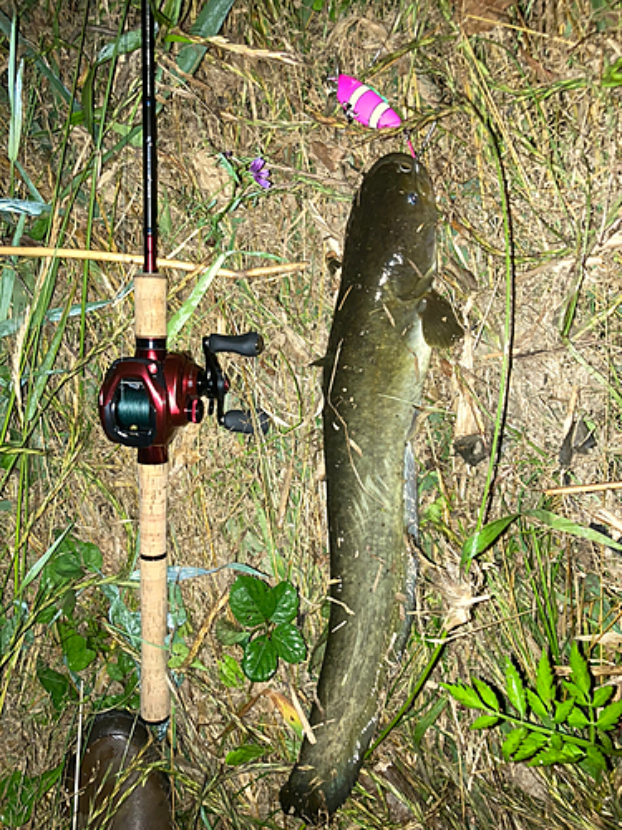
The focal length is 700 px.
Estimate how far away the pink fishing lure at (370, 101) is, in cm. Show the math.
Edge pixels: (336, 82), (398, 127)
True size: about 5.4 cm
Apparent size = sqrt((398 - 336)^2 + (127 - 82)^2) = 77 px
Depth = focal length * true size / apparent size = 700 * 5.4 / 77 = 49.1 cm
